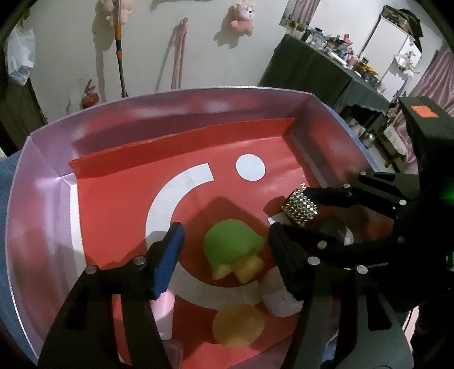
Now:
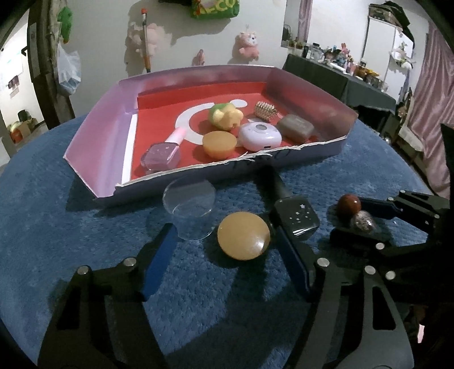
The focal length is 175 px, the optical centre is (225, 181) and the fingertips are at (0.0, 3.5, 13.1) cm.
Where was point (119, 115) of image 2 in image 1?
[50, 185]
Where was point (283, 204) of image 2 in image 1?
out of view
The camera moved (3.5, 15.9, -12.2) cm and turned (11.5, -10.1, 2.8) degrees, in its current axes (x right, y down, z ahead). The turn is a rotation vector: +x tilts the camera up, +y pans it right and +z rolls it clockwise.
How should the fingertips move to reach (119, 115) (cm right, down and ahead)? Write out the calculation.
Match in image 1: (50, 185)
Lens distortion: too large to triangulate
Depth by eye ~ 24.6 cm
Right of the camera ~ -18.2 cm
Down from the camera ~ -11.3 cm
Offset = (right, down, depth) - fingertips = (-18.2, -11.3, 24.6) - (0.0, 3.5, 13.1) = (-18.2, -14.8, 11.5) cm
Would the fingertips close on that exact spot? no
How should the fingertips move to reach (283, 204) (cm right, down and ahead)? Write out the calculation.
Match in image 1: out of view, so can't triangulate
Depth by eye ~ 13.3 cm
Right of the camera ~ 4.6 cm
Down from the camera ~ 1.8 cm
Offset = (right, down, depth) - fingertips = (4.6, 1.8, 13.3) - (0.0, 3.5, 13.1) = (4.6, -1.7, 0.2) cm
Would the fingertips close on that exact spot? maybe
